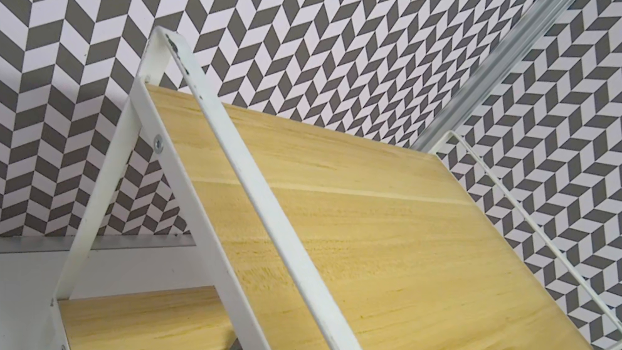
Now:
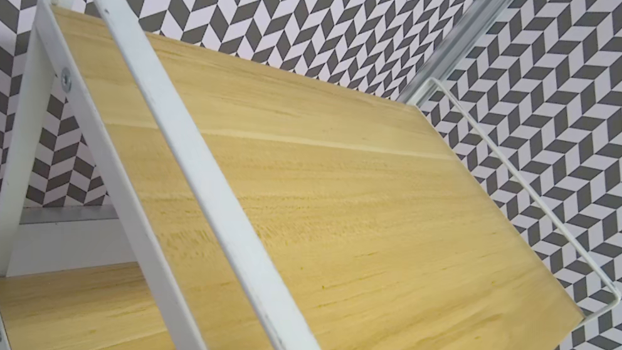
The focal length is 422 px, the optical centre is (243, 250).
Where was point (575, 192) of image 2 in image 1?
[590, 234]
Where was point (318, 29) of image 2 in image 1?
[343, 80]
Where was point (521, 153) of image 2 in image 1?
[536, 196]
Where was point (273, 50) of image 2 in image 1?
[301, 98]
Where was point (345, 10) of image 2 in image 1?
[369, 63]
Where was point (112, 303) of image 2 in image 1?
[158, 326]
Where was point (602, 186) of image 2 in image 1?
[615, 229]
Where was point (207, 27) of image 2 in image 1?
[244, 79]
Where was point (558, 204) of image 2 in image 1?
[573, 245]
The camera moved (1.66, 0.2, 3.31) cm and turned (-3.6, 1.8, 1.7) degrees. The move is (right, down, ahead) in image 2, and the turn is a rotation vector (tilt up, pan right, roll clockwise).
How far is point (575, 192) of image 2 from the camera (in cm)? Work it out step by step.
Same point in image 1: (590, 234)
Lens distortion: small
Corrected for the turn = (590, 234) rotated by (3.6, -1.8, -1.7) degrees = (569, 198)
Shift in x = 569 - 575 = -6 px, too small to triangulate
Depth ≈ 61.2 cm
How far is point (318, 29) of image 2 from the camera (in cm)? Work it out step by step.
Same point in image 1: (343, 80)
Lens distortion: small, but non-square pixels can throw off triangulation
Depth ≈ 53.3 cm
